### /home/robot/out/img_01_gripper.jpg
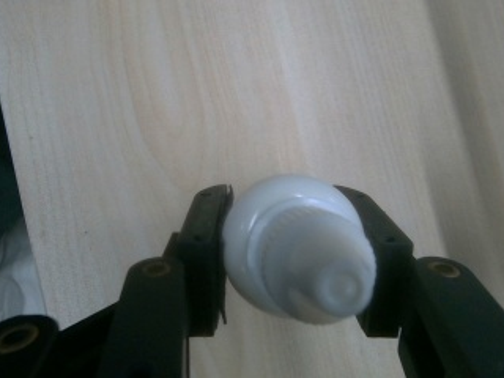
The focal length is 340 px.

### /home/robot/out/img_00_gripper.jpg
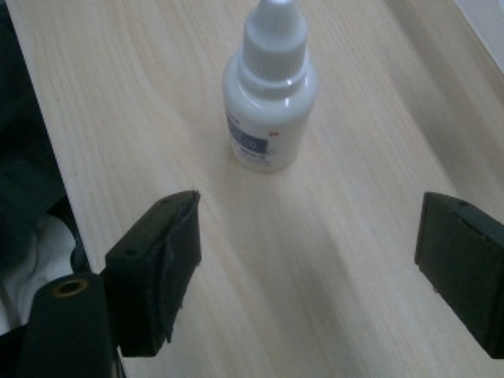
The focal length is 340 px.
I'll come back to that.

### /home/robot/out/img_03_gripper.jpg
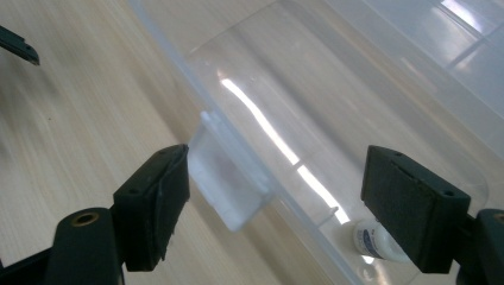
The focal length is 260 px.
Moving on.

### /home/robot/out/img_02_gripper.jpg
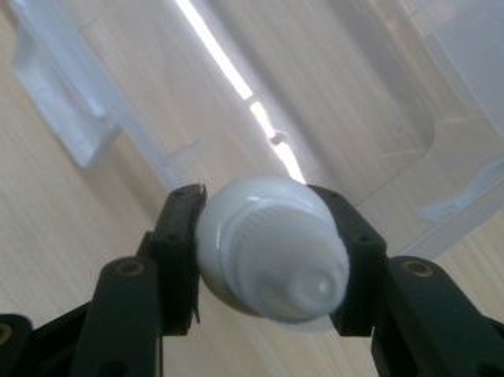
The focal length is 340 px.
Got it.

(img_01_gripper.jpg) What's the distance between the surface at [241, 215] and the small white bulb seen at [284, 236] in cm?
It's about 1.5 cm.
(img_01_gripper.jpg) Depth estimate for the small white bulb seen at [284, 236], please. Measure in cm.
About 6.9 cm.
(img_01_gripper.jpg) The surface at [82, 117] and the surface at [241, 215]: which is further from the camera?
I think the surface at [82, 117].
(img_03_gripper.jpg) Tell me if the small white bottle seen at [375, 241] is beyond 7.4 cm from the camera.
yep
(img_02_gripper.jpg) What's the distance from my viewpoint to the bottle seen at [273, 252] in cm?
Around 6.8 cm.
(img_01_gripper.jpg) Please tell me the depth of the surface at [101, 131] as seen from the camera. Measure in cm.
Approximately 13.3 cm.
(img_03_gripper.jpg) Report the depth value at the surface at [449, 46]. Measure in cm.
About 28.6 cm from the camera.
